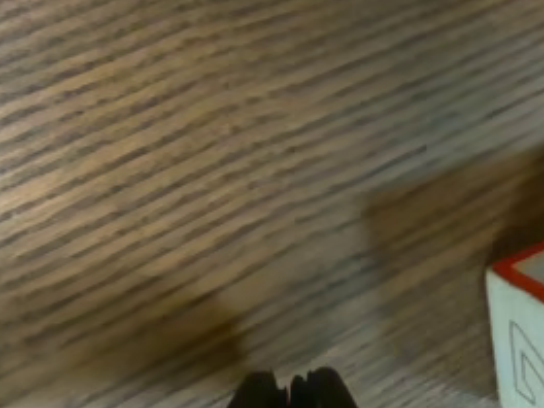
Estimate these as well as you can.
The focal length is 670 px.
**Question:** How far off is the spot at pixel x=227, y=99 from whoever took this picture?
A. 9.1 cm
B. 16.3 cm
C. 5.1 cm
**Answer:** A

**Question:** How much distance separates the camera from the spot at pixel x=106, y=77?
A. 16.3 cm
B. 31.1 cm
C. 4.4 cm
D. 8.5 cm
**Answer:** D

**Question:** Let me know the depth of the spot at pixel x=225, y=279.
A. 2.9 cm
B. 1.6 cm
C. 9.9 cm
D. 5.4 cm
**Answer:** C

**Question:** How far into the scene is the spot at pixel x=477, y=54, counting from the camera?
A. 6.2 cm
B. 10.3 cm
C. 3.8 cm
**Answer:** B

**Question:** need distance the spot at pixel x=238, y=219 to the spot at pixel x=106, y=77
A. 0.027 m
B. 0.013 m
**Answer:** A

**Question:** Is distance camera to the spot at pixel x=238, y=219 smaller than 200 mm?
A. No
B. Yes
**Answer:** B

